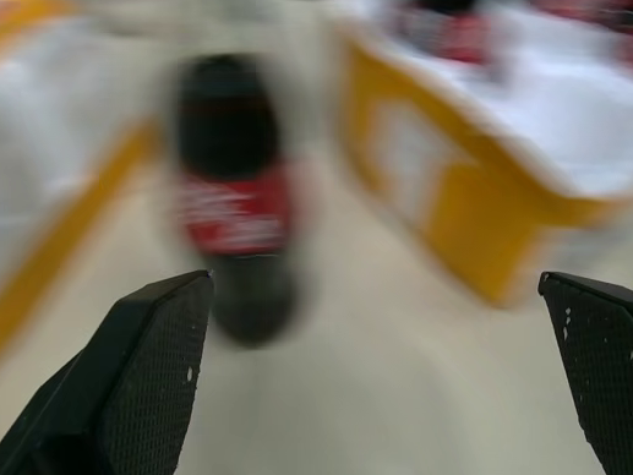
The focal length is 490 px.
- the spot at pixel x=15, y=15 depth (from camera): 26 cm
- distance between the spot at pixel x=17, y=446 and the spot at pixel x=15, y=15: 28 cm
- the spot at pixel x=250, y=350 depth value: 24 cm
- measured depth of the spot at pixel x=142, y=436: 7 cm
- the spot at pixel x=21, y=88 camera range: 24 cm
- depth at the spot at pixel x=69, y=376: 6 cm
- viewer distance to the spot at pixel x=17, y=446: 6 cm
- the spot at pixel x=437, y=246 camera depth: 27 cm
